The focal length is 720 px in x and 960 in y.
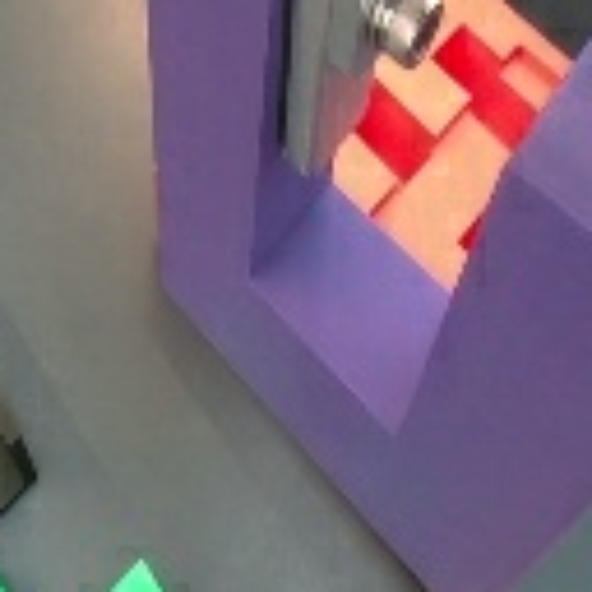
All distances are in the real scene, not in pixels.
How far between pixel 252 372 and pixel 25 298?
16.3 centimetres

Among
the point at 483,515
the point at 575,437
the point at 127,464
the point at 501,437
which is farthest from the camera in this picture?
the point at 127,464

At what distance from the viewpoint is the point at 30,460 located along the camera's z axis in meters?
0.352

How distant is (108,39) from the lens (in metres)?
0.486

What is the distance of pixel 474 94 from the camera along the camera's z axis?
0.470 m

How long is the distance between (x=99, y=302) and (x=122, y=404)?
5.0 centimetres

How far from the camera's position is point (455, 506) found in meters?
0.245

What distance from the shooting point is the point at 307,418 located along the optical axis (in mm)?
301

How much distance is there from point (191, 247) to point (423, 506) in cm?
11.4

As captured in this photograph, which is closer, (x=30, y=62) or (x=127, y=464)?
(x=127, y=464)

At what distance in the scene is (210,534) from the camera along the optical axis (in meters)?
0.375

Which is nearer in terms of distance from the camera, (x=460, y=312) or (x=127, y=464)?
(x=460, y=312)

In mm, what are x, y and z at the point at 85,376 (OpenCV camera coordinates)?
(-117, 34, 397)

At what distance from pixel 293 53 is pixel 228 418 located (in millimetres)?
232

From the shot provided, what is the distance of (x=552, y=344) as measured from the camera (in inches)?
6.81

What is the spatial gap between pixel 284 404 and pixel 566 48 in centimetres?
33.6

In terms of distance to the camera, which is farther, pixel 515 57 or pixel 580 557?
pixel 515 57

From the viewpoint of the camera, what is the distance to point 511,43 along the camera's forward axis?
0.452 metres

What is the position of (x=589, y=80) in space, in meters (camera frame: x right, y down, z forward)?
(0.064, -0.036, 0.164)

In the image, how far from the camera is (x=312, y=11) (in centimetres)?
17.6

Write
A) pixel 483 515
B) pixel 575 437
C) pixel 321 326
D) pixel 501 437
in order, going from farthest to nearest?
pixel 321 326 > pixel 483 515 > pixel 501 437 > pixel 575 437

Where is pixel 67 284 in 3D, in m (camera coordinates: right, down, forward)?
(-0.135, -0.005, 0.415)

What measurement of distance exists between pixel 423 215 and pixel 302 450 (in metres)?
0.117
